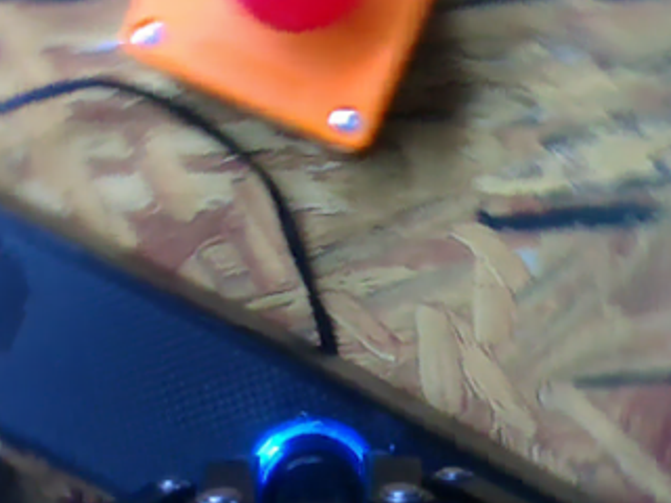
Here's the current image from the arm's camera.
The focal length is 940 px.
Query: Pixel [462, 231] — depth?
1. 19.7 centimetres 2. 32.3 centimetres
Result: 2
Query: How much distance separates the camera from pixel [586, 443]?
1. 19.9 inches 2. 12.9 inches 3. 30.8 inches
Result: 2
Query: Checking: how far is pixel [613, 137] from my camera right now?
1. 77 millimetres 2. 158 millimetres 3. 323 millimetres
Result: 3
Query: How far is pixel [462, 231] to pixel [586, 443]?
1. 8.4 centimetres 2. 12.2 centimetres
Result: 1
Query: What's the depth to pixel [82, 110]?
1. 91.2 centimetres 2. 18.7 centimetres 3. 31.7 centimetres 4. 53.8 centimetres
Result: 3
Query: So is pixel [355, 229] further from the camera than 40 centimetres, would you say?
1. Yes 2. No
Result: 2
